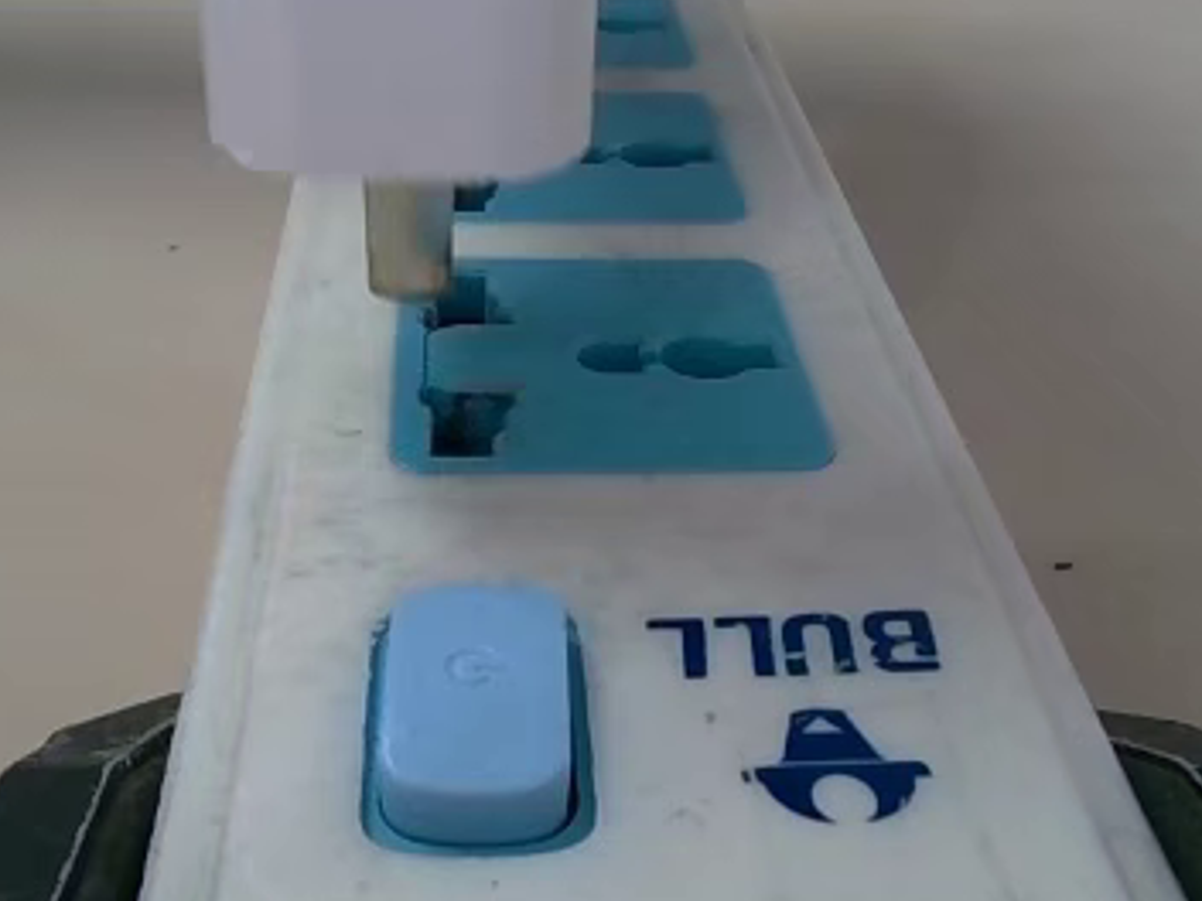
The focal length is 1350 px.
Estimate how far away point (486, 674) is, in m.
0.073
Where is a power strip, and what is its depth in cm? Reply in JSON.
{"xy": [616, 639], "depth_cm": 7.8}
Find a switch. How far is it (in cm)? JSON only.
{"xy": [472, 711], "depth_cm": 7.1}
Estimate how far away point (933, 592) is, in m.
0.081
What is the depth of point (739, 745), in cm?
7.3
